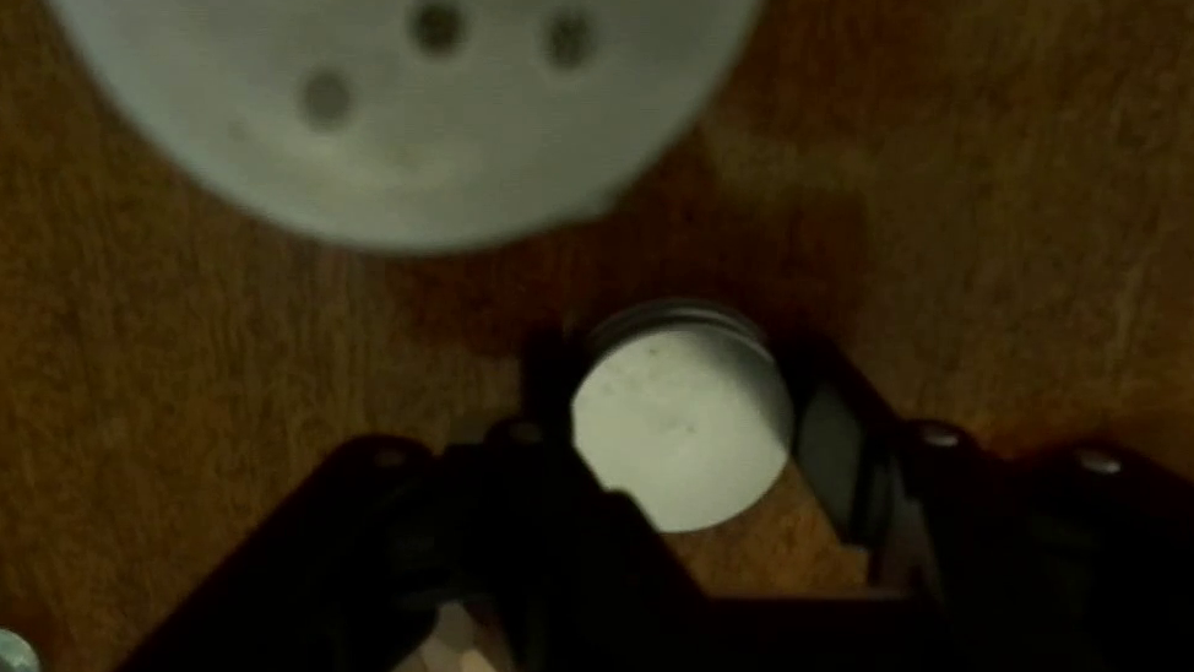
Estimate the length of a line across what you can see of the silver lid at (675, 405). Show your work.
True size ≈ 4.3 cm
Edge pixels: (628, 309), (730, 517)
Size in the image = √((730 − 628)² + (517 − 309)²) = 232 px
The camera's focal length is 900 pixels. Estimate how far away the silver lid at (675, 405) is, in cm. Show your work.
Distance from the camera = focal length × true size / size in the image = 900 × 4.3 / 232 = 16.7 cm
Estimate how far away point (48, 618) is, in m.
0.187
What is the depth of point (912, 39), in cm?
14.9
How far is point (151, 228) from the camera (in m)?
0.159
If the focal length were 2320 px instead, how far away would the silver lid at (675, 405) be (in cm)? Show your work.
Distance from the camera = focal length × true size / size in the image = 2320 × 4.3 / 232 = 43.0 cm
